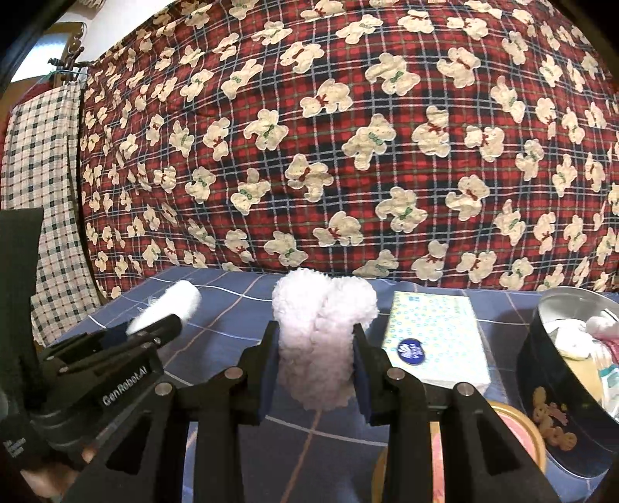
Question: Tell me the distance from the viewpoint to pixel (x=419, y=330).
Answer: 18.8 centimetres

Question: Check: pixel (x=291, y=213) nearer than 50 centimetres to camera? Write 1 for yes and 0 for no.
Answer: 1

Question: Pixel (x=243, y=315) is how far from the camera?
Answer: 32.3 centimetres

